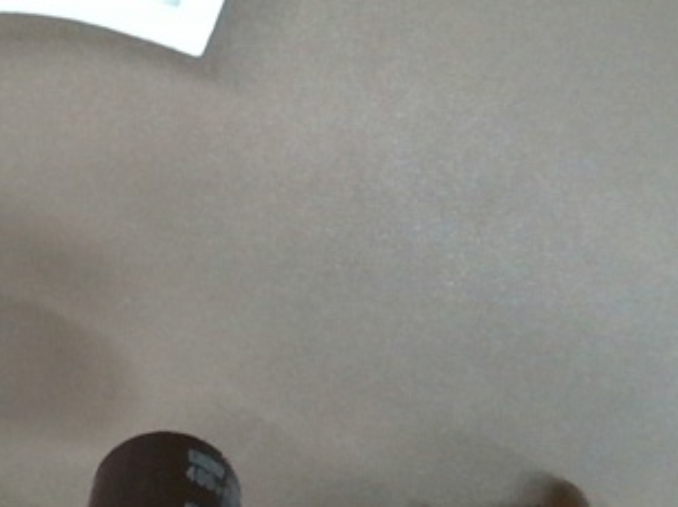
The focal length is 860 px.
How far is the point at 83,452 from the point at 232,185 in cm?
7.4

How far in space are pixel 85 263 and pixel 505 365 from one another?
0.112 metres

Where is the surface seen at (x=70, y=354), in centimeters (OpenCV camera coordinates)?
(-6.3, 2.4, 19.4)

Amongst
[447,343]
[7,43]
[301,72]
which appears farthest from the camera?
[447,343]

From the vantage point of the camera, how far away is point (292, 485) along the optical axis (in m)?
0.223

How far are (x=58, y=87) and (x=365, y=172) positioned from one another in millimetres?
72

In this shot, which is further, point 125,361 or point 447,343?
point 447,343

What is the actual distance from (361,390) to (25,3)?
0.406 feet

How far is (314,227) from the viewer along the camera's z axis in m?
0.205

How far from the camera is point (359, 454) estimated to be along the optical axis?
8.91 inches

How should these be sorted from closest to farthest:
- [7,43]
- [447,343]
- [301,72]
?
[7,43] < [301,72] < [447,343]

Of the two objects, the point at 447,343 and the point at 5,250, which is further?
the point at 447,343

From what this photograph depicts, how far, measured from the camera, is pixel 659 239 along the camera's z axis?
23.6 cm

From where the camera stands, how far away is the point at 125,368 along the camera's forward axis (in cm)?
19.9

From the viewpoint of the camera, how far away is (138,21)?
15.5cm

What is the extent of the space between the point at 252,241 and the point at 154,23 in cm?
6.1

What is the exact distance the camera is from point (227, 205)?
7.72 inches

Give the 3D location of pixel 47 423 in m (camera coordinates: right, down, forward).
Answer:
(-0.069, 0.040, 0.196)

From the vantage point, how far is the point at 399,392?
8.84 inches

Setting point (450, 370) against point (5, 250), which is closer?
point (5, 250)

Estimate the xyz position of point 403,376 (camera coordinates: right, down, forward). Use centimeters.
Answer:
(1.6, 3.2, 22.4)

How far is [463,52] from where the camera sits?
0.204m

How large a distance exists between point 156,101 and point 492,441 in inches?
5.02
